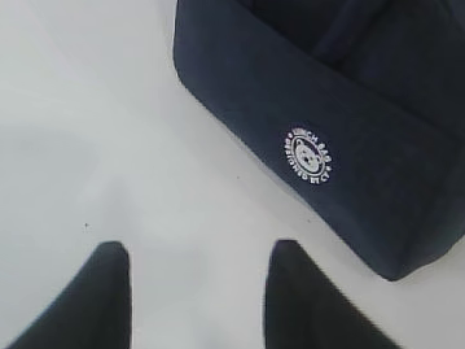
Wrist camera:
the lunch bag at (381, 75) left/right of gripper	right
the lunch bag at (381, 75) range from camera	0.309 metres
